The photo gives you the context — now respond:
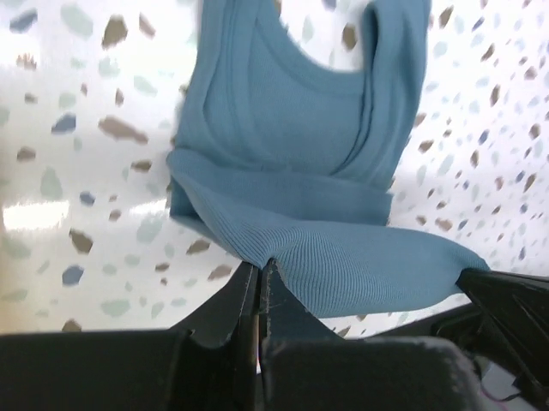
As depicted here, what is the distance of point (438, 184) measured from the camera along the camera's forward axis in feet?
1.201

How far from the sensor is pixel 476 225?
414 mm

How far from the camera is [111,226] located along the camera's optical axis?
0.773 ft

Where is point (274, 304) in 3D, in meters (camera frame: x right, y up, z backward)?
(-0.002, -0.026, -0.090)

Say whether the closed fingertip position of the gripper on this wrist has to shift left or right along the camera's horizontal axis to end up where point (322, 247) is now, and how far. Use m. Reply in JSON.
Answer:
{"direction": "right", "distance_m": 0.030}

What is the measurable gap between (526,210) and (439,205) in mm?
175

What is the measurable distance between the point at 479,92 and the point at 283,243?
1.050 feet

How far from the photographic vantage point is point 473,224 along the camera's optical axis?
0.412 metres

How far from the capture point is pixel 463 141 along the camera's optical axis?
0.365 meters

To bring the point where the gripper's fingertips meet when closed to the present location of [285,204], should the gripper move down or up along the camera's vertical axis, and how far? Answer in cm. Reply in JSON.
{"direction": "up", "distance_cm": 2.8}

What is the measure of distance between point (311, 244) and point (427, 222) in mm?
251

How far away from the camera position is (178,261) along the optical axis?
10.38 inches

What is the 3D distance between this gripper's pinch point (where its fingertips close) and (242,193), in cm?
11.2

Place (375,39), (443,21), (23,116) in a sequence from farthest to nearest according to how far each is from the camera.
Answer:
(443,21)
(375,39)
(23,116)

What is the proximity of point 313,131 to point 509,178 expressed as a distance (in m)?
0.297

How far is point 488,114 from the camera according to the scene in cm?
37.0

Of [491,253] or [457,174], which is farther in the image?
[491,253]

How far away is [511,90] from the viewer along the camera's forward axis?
37.6cm

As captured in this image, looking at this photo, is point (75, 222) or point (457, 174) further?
point (457, 174)

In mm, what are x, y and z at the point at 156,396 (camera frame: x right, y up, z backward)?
(-11, -17, -30)

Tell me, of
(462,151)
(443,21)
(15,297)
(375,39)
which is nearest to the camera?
(15,297)

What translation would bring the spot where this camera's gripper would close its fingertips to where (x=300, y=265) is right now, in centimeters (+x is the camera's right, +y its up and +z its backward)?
(1.8, -0.3, -1.5)

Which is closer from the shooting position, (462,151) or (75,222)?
(75,222)

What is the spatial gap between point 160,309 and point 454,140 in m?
0.336

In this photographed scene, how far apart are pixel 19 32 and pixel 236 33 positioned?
0.418ft

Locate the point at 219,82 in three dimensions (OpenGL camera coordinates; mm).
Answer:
(-43, 89, -234)

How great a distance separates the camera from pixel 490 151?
0.389 m
